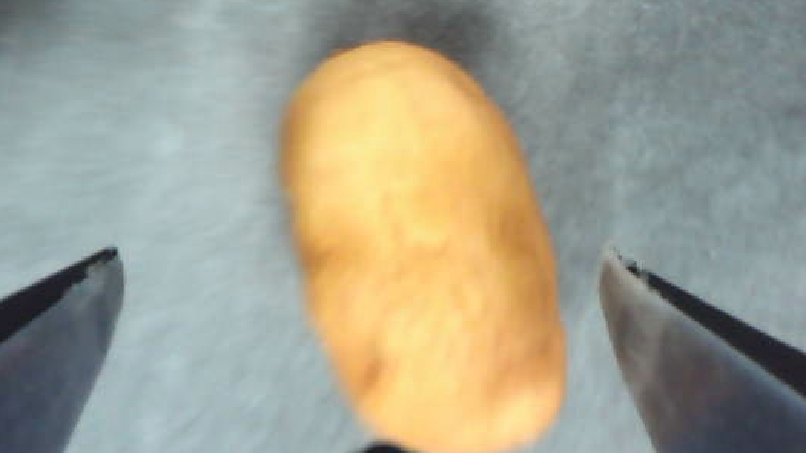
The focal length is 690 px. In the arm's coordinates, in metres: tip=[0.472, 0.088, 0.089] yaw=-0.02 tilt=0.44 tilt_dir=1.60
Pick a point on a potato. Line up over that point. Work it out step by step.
Potato: pixel (419, 244)
Spot straight below the gripper: (382, 288)
Error right in the image ≈ 0.007 m
Error up in the image ≈ 0.009 m
Image right, in the arm's axes = (cos(yaw), sin(yaw)) = (cos(-0.02), sin(-0.02)) = (1.000, -0.020)
Image up, in the arm's axes = (-sin(yaw), cos(yaw)) = (0.020, 1.000)
Move = error right × image right + error up × image up = 0.007 × (1.000, -0.020) + 0.009 × (0.020, 1.000) = (0.007, 0.009) m
New position = tip + move = (0.472, 0.088) + (0.007, 0.009) = (0.479, 0.097) m
Distance to move = √(0.007² + 0.009²) = 0.011 m
Lined up before moving (within 0.02 m)? 0.011 < 0.02, so yes
